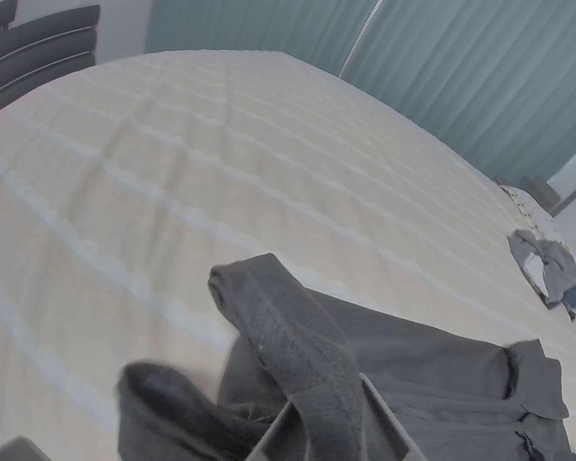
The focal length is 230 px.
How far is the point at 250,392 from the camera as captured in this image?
4.02 inches

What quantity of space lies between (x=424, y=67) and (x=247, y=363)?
1626 millimetres

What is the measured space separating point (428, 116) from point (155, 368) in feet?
5.487

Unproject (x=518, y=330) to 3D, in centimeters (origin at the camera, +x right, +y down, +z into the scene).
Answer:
(36.4, 15.3, 22.1)

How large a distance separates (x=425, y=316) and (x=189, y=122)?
37.9 centimetres

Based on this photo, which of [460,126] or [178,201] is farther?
[460,126]

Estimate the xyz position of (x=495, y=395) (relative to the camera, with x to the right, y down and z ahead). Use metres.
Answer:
(0.195, 0.158, 0.124)

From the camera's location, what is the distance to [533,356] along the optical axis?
0.514 ft

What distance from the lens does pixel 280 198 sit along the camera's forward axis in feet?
0.810

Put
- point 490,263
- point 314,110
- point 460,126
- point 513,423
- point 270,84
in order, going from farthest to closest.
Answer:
point 460,126 → point 270,84 → point 314,110 → point 490,263 → point 513,423

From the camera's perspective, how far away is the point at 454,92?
105.3 cm

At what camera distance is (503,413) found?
108 mm

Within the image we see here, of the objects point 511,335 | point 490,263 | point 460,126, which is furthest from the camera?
point 460,126

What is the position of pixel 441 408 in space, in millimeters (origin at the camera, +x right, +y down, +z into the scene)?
(108, 131, 111)

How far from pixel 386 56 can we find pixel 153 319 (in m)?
1.602

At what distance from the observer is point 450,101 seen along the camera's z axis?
3.598 ft

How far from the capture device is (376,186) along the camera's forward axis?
337mm

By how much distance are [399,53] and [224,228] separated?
1.518 m

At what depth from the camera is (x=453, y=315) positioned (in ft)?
0.675

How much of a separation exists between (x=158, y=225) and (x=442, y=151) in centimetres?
104.5

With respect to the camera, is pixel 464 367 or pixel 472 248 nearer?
pixel 464 367

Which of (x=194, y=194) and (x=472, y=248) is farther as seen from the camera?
(x=472, y=248)

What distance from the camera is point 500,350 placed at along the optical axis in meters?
0.173
